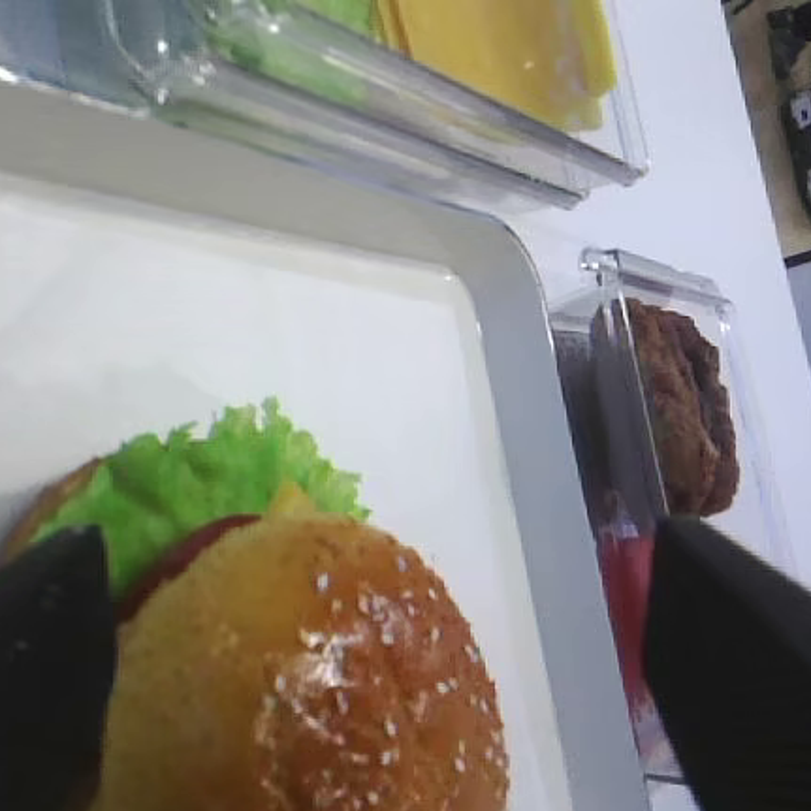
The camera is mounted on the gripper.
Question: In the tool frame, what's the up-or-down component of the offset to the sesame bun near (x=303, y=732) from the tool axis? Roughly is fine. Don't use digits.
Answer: Two centimetres down

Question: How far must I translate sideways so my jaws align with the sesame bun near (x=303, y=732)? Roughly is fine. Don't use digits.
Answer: One centimetre left

